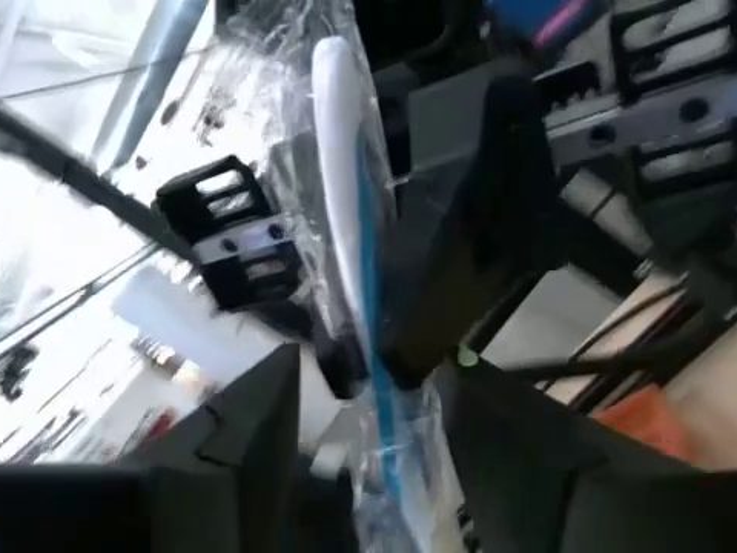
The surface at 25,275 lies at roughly 149 in from the camera.
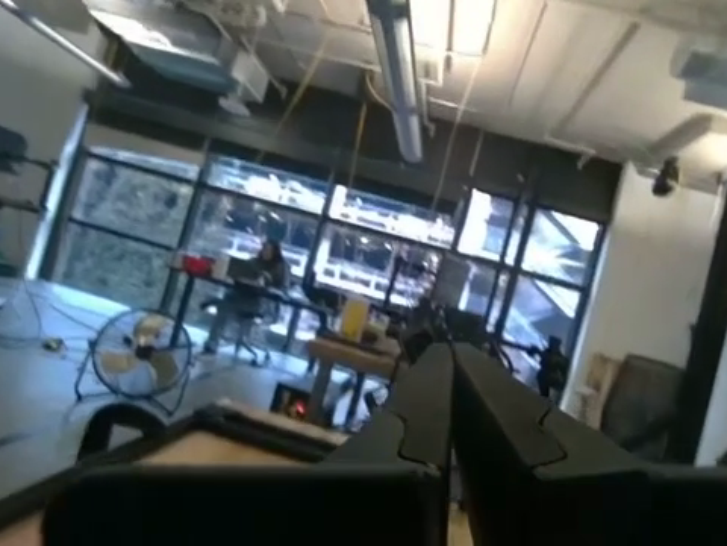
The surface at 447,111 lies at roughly 184 in from the camera.
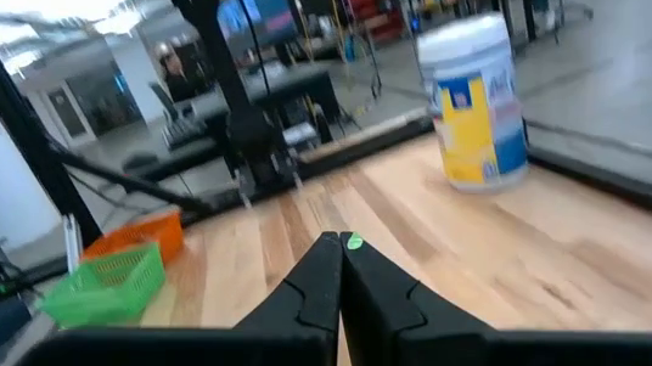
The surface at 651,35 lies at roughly 152 in from the camera.
